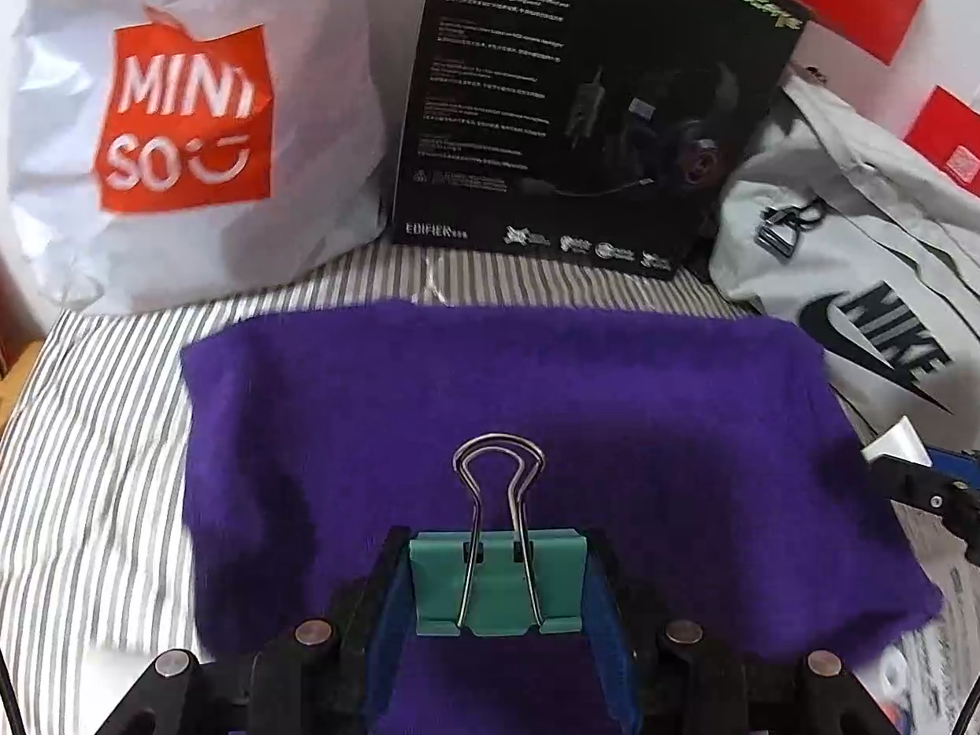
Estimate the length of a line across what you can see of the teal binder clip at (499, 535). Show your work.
Real span: about 3.9 cm
Opposite edges: (416, 535), (581, 535)
Span in the image = 581 - 416 = 165 px
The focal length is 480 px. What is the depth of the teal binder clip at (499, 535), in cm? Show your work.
Depth = focal length * real span / span in the image = 480 * 3.9 / 165 = 11.3 cm
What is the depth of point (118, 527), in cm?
16.2
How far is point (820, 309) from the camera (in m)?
0.28
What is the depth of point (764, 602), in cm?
20.0
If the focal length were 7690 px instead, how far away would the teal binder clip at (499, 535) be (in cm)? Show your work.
Depth = focal length * real span / span in the image = 7690 * 3.9 / 165 = 181.8 cm
